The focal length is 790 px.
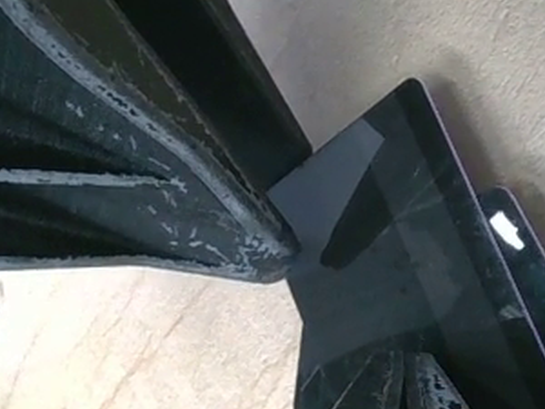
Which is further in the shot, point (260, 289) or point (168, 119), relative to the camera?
point (260, 289)

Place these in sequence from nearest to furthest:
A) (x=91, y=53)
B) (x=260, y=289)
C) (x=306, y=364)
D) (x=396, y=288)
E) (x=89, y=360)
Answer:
(x=91, y=53)
(x=396, y=288)
(x=306, y=364)
(x=260, y=289)
(x=89, y=360)

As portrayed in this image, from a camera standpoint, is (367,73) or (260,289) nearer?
(367,73)

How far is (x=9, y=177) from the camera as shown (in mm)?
131

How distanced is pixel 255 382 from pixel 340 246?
6.3 centimetres

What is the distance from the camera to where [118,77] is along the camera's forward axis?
0.375ft

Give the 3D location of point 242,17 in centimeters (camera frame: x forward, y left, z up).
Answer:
(20.2, 0.7, 4.6)

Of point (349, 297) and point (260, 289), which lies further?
point (260, 289)

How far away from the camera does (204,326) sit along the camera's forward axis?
22.5cm

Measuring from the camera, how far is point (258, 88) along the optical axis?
0.522 ft

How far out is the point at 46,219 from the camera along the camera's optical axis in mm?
148

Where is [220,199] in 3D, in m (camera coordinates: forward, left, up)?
(0.141, 0.008, 0.001)

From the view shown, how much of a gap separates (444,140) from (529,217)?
2.2 cm

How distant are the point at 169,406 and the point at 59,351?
65 millimetres

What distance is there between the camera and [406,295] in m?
0.15

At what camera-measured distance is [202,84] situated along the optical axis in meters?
0.16

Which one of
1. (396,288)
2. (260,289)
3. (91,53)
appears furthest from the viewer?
(260,289)

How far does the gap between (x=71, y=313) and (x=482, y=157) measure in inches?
6.86

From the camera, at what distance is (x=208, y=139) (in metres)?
0.13

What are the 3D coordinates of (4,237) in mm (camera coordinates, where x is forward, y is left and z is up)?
(146, 45, -6)

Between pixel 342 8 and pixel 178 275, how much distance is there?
0.09 meters

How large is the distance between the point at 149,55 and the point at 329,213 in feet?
0.18

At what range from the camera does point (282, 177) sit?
0.17 m
